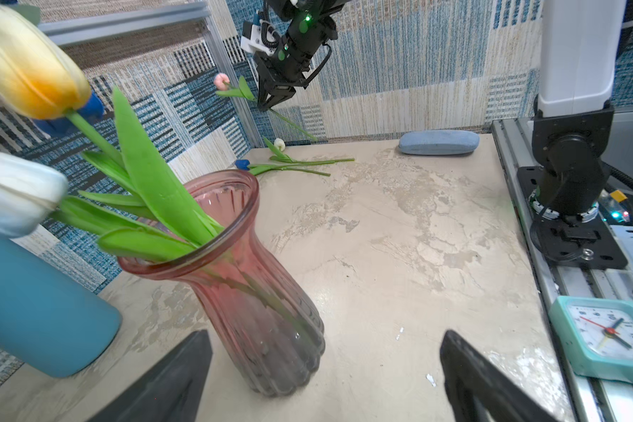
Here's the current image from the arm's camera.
> Determine the lateral and vertical displacement of the end effector required to align it with the big green leaf at (x=161, y=191) in the end effector's frame.
A) left 9.6 cm; up 3.1 cm B) left 9.6 cm; down 3.1 cm C) right 9.6 cm; down 3.1 cm D) right 9.6 cm; up 3.1 cm
A
> Which way, and how far, should the hand shift sideways to be centered on the blue vase at (x=56, y=324)?
A) left 35.0 cm B) right 35.0 cm
A
> Forward gap along the gripper's pointing direction between gripper tips and the big green leaf at (x=161, y=191)?
A) 14.9 cm B) 7.4 cm C) 10.5 cm D) 21.2 cm
B
